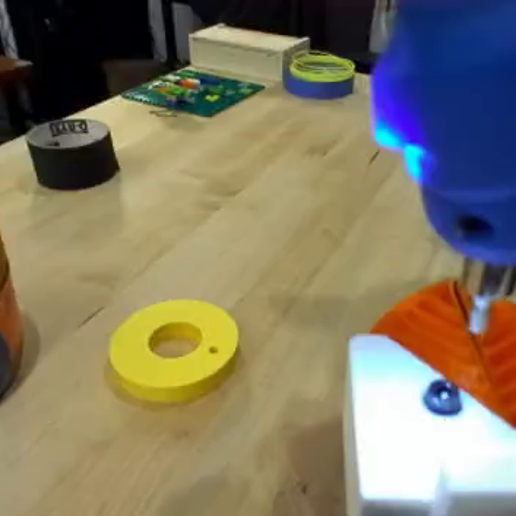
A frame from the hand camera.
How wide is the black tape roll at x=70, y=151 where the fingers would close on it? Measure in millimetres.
83 millimetres

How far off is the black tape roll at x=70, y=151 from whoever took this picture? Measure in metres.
0.552 metres

